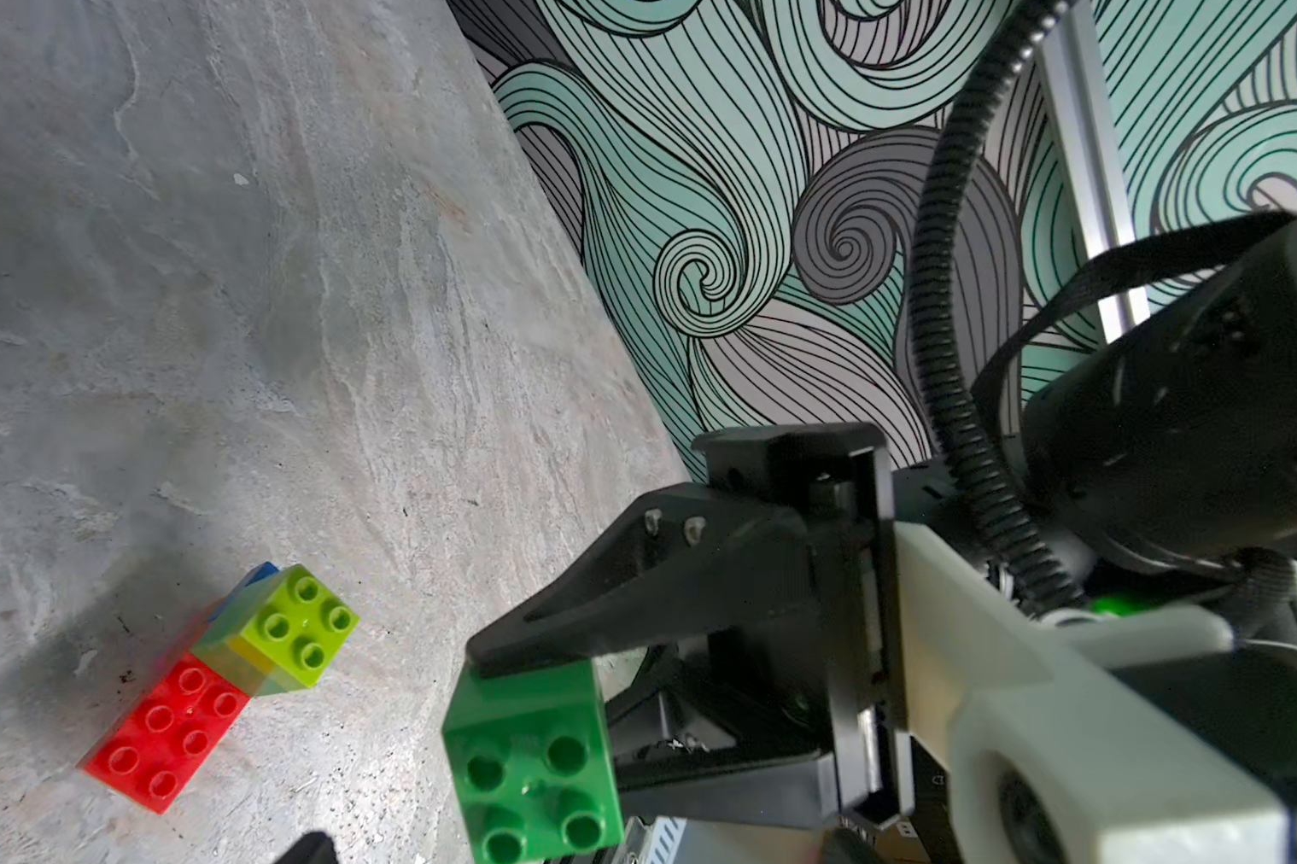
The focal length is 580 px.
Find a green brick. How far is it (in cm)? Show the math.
Pixel: (533, 776)
Edges: (454, 776), (608, 750)
Size in the image = √((608 − 454)² + (776 − 750)²) = 156 px
Real size ≈ 3.3 cm
Distance = focal length × real size / size in the image = 580 × 3.3 / 156 = 12.3 cm
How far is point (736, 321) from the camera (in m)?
0.662
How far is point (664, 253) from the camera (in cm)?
65.5
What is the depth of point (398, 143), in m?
0.463
